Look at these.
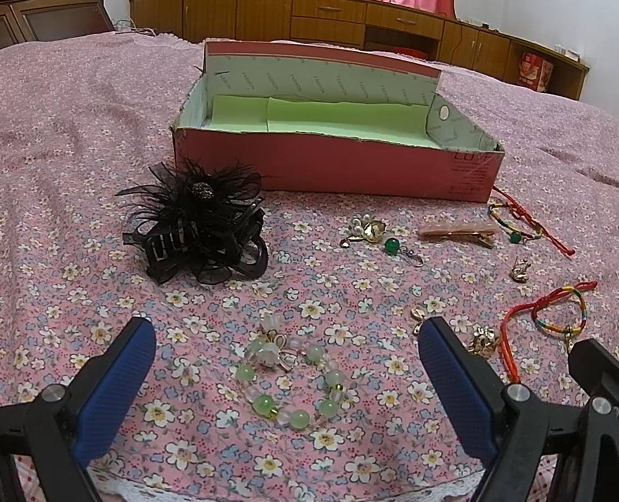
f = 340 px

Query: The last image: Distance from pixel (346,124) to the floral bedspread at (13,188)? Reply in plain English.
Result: It's about 34.6 centimetres.
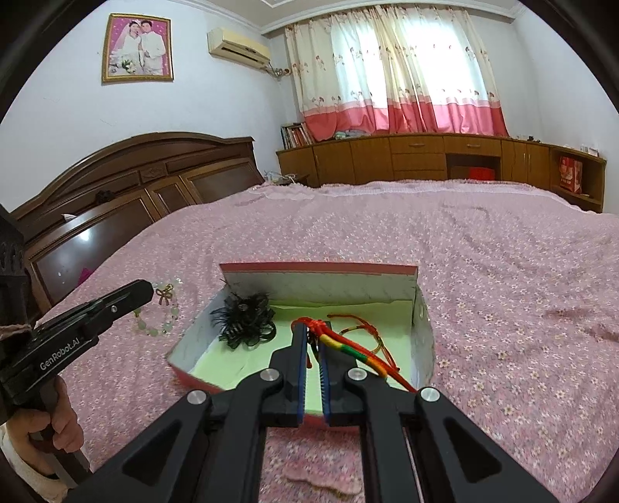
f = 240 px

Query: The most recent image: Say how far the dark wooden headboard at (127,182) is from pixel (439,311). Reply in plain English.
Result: Looks like 135.7 centimetres.
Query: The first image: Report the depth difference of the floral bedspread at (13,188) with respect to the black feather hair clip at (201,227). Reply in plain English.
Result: Close to 3.1 centimetres.
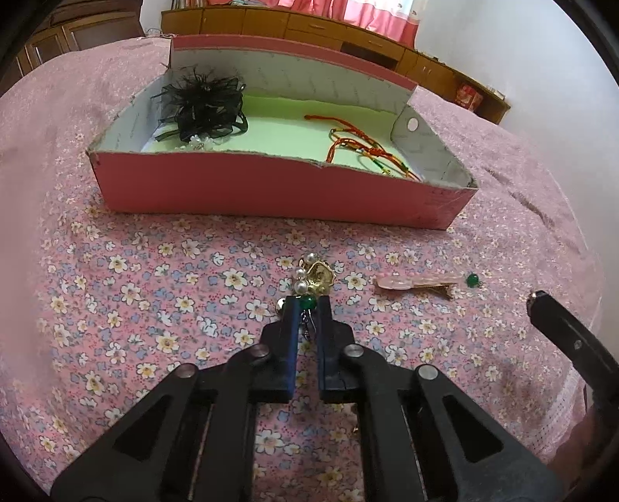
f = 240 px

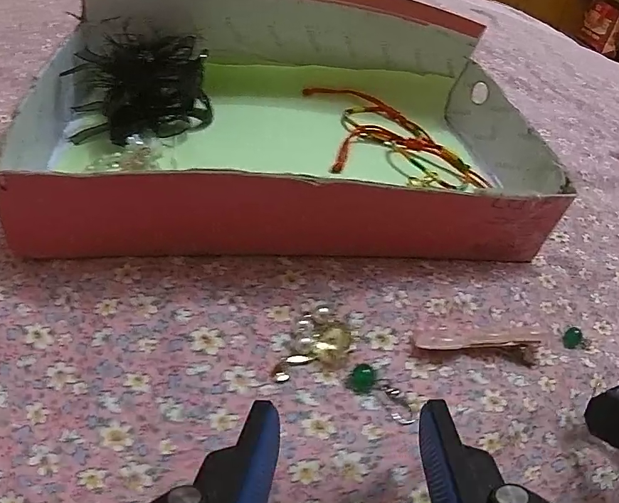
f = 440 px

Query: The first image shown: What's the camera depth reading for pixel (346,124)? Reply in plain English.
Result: Roughly 36.2 centimetres.
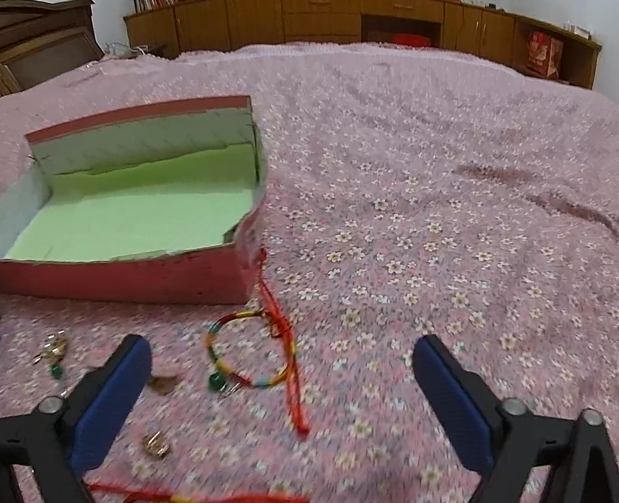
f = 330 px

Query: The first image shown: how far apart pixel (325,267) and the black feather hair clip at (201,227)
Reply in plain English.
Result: It comes to 7.3 centimetres.
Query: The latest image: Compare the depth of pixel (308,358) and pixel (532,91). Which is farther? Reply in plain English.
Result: pixel (532,91)
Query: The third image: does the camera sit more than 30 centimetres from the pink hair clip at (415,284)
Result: no
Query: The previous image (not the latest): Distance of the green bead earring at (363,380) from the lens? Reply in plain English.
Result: The green bead earring at (363,380) sits about 15.4 centimetres away.
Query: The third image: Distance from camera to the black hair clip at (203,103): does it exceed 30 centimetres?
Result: no
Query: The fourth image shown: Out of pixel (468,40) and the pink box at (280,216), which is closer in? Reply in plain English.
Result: the pink box at (280,216)
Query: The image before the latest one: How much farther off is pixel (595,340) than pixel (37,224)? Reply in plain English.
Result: The gap is 4.2 centimetres.
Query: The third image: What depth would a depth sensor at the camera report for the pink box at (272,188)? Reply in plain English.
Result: 12.1 centimetres or so.
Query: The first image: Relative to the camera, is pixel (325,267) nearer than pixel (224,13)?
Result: yes
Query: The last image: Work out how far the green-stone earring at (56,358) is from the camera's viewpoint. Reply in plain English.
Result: Depth: 16.6 centimetres.
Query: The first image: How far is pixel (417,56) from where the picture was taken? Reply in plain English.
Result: It's roughly 220.1 centimetres from the lens.
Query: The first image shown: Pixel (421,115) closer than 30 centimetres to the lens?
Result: no
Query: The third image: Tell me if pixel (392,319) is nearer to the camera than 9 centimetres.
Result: no
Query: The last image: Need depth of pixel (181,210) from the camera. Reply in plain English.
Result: Roughly 27.6 centimetres from the viewpoint.
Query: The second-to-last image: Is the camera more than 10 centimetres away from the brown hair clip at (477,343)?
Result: yes
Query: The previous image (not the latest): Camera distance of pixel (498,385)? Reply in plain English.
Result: I'd say 16.1 centimetres.
